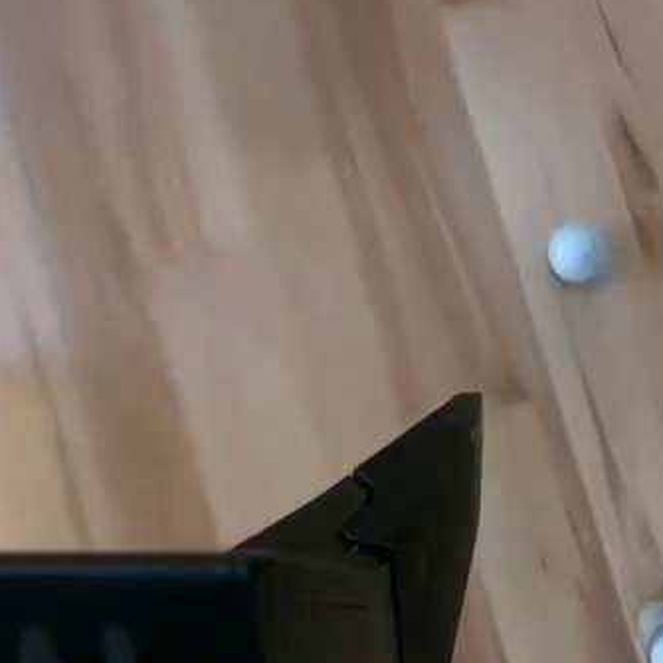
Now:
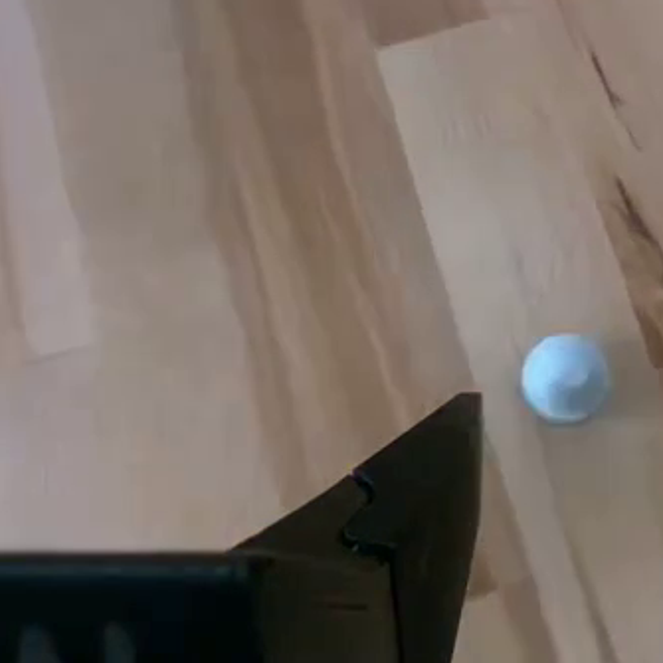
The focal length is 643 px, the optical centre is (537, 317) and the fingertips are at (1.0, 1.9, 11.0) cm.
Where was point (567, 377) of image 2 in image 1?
[579, 253]
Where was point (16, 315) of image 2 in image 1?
[193, 208]
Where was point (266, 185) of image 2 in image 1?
[362, 117]
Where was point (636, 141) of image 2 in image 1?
[634, 83]
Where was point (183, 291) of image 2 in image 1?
[308, 199]
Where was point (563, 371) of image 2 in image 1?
[576, 249]
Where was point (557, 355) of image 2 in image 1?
[572, 238]
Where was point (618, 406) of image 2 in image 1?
[617, 275]
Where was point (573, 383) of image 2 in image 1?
[583, 257]
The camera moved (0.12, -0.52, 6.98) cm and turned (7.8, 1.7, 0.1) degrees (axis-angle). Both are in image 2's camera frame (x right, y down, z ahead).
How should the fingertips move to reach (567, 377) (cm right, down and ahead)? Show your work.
Match in image 1: (579, 253)
Lens distortion: small
With the camera's turn undone = (579, 253) rotated by (-7.8, -1.7, -0.1) degrees = (560, 341)
Shift in y = 341 - 377 = -36 px
Pixels from centre = 341 - 317 = 24 px
Depth = (focal length * move down - pixels from centre * move ahead) / shift = (643 * (-0.52) - 24 * 6.98) / (-36) = (-334.36 - 167.52) / (-36) = -501.88 / (-36) = 13.9 cm
Right of the camera = (x - centre x) * depth / focal length = (567 - 537) * 13.9 / 643 = 0.6 cm
Down from the camera = (y - centre y) * depth / focal length = (377 - 317) * 13.9 / 643 = 1.3 cm
From the fingertips = (right, down, depth) - fingertips = (0.6, 1.3, 13.9) - (1.0, 1.9, 11.0) = (-0.4, -0.6, 2.9) cm
Between the fingers? no
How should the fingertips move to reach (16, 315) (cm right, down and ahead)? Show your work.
Match in image 1: (193, 208)
Lens distortion: small
With the camera's turn undone = (193, 208) rotated by (-7.8, -1.7, -0.1) degrees = (173, 296)
Shift in x = 173 - 16 = 157 px
Pixels from centre = 173 - 537 = -364 px
Depth = (focal length * move right - pixels from centre * move ahead) / shift = (643 * 0.12 - (-364) * 6.98) / 157 = (77.16 - (-2540.72)) / 157 = 2617.88 / 157 = 16.7 cm
Right of the camera: about -13.7 cm
Down from the camera: about -0.1 cm
From the fingertips = (right, down, depth) - fingertips = (-13.7, -0.1, 16.7) - (1.0, 1.9, 11.0) = (-14.7, -2.0, 5.7) cm
Between the fingers? no
